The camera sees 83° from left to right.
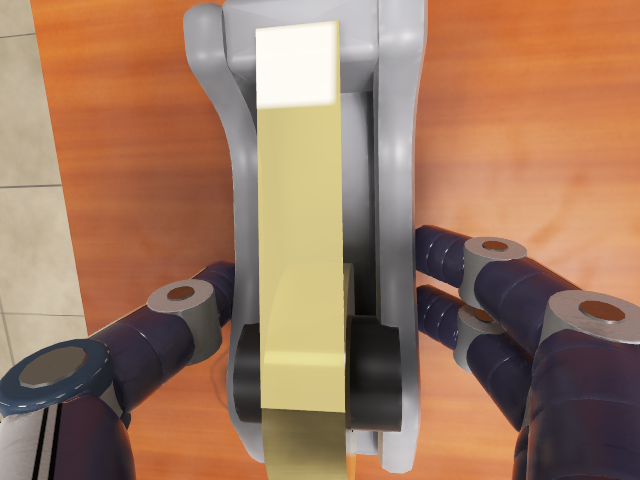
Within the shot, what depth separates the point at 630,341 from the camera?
6.1 centimetres

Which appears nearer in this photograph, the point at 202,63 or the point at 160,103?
the point at 202,63

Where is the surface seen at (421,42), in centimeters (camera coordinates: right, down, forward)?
(2.3, -4.4, 8.0)

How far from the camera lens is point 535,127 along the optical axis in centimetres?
15.3

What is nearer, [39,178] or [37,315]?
[39,178]

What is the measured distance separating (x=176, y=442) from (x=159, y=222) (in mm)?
133

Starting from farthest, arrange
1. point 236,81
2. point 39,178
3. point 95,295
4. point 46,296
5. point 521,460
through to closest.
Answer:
point 46,296
point 39,178
point 95,295
point 236,81
point 521,460

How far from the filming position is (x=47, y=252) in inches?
42.76

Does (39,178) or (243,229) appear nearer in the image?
(243,229)

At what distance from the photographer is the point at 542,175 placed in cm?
15.6

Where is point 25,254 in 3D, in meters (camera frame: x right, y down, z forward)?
(-0.901, 0.044, 1.099)

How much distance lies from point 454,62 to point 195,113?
0.394 ft

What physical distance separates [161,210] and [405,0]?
0.153 meters

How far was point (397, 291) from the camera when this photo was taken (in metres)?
0.106

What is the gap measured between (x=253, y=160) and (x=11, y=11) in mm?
1301

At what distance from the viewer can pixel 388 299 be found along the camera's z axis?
0.106 m

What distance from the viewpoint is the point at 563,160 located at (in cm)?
15.4

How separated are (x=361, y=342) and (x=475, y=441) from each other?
0.133 m

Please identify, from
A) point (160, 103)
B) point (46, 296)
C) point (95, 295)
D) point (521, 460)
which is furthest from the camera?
point (46, 296)

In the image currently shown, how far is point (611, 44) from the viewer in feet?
0.470

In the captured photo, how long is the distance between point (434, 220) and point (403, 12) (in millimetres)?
104

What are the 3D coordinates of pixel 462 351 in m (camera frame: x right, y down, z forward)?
(0.043, 0.034, 0.110)

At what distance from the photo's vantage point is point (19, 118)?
1.014 metres
